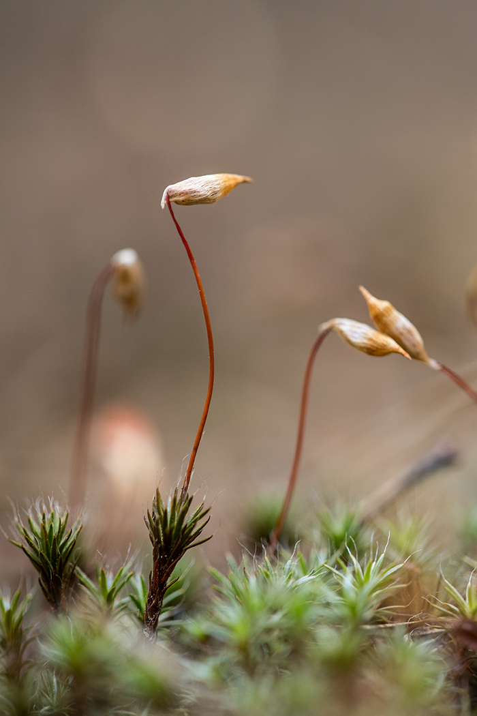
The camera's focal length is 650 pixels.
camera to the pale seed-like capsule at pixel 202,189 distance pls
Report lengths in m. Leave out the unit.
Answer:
0.050
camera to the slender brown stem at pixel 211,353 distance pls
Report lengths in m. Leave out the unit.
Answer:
0.051
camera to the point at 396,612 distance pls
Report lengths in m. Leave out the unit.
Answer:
0.047
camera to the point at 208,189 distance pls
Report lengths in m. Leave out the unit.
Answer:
0.051
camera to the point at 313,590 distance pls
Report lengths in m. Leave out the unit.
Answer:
0.045
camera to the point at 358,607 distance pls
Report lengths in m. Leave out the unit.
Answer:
0.043
